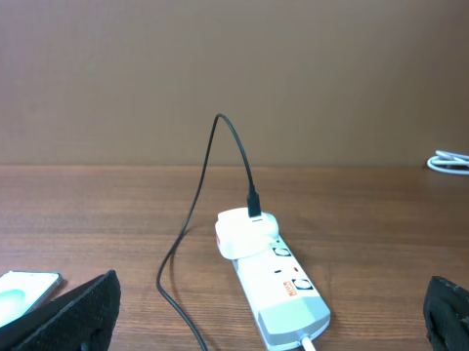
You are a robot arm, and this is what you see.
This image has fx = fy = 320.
How far does the hand need to go straight ahead to be even with the phone?
17.6 centimeters.
what sideways move puts the gripper in line with the phone?
26.6 centimeters to the left.
